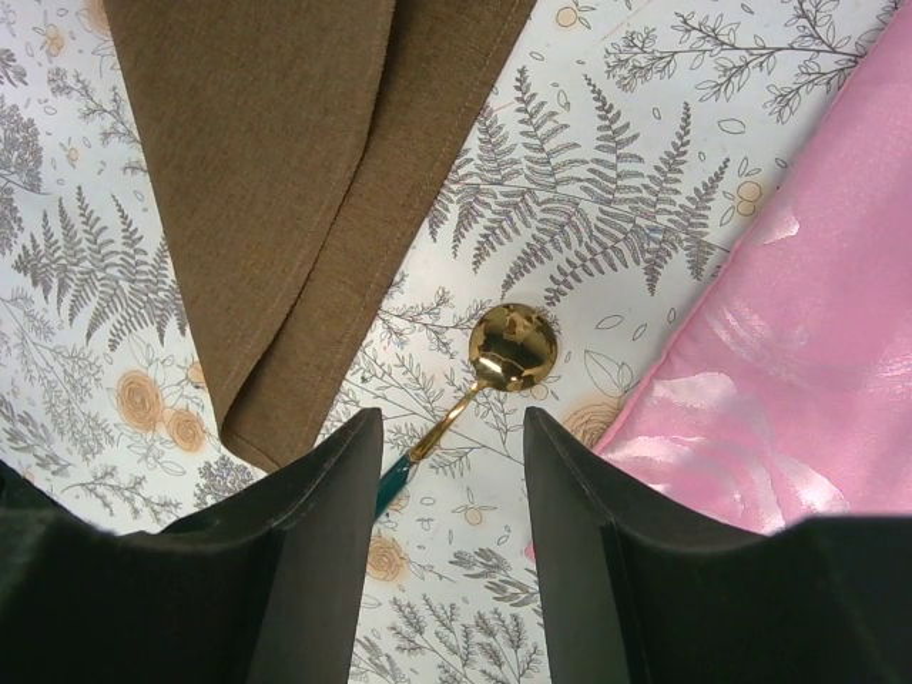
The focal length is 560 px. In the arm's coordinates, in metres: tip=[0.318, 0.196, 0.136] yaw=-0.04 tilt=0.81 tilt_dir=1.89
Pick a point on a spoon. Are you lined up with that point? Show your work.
Spoon: at (510, 342)
Going straight down, the gripper lands at: (532, 367)
Offset right in the picture ≈ -0.008 m
Offset up in the picture ≈ 0.011 m
Picture right, in the arm's axes = (cos(yaw), sin(yaw)) = (cos(-0.04), sin(-0.04)) = (0.999, -0.040)
Picture up, in the arm's axes = (-sin(yaw), cos(yaw)) = (0.040, 0.999)
Move = offset right × picture right + offset up × picture up = -0.008 × (0.999, -0.040) + 0.011 × (0.040, 0.999) = (-0.008, 0.011) m
New position = tip + move = (0.318, 0.196) + (-0.008, 0.011) = (0.310, 0.207) m
Distance to move = √((-0.008)² + 0.011²) = 0.014 m
Lined up (within 0.02 m)? 0.014 < 0.02, so yes
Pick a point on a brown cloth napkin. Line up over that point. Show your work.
Brown cloth napkin: at (305, 124)
Going straight down, the gripper lands at: (532, 367)
Offset right in the picture ≈ -0.125 m
Offset up in the picture ≈ 0.115 m
Picture right, in the arm's axes = (cos(yaw), sin(yaw)) = (cos(-0.04), sin(-0.04)) = (0.999, -0.040)
Picture up, in the arm's axes = (-sin(yaw), cos(yaw)) = (0.040, 0.999)
Move = offset right × picture right + offset up × picture up = -0.125 × (0.999, -0.040) + 0.115 × (0.040, 0.999) = (-0.120, 0.120) m
New position = tip + move = (0.318, 0.196) + (-0.120, 0.120) = (0.198, 0.316) m
Distance to move = √((-0.120)² + 0.120²) = 0.170 m
Lined up to begin with (within 0.02 m)? 0.170 ≥ 0.02, so no
